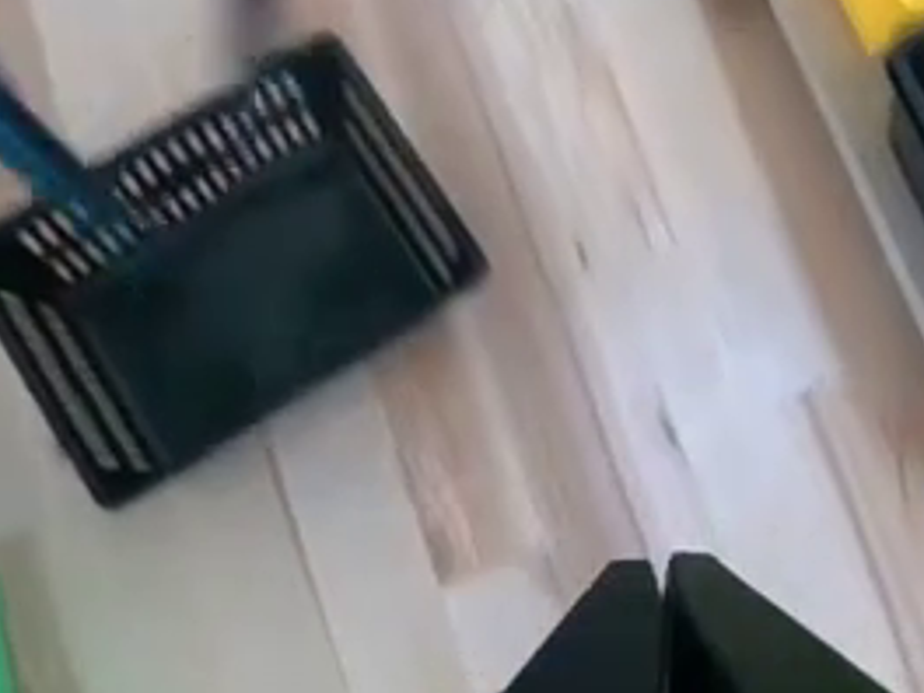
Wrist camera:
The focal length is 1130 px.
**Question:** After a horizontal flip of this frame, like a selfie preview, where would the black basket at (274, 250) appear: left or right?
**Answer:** right

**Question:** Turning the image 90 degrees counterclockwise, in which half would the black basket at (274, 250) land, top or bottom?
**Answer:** bottom

